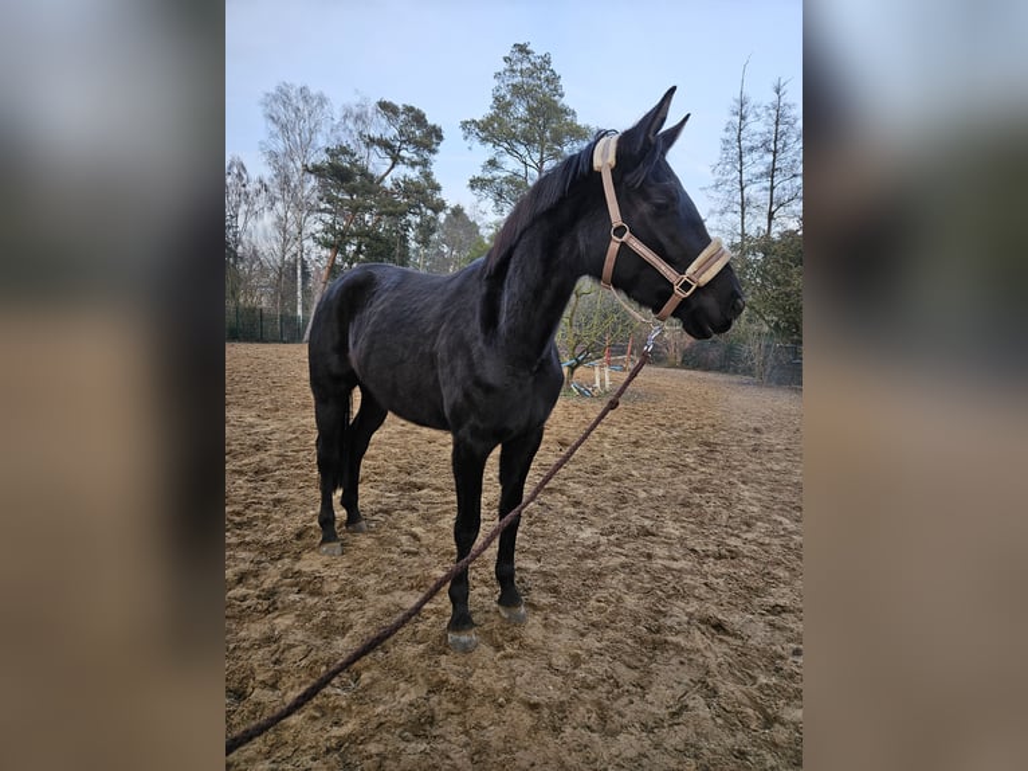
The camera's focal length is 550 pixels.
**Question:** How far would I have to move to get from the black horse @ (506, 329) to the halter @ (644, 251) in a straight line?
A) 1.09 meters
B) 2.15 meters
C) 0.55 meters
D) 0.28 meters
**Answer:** C

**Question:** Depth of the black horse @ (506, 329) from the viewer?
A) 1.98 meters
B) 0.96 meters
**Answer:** A

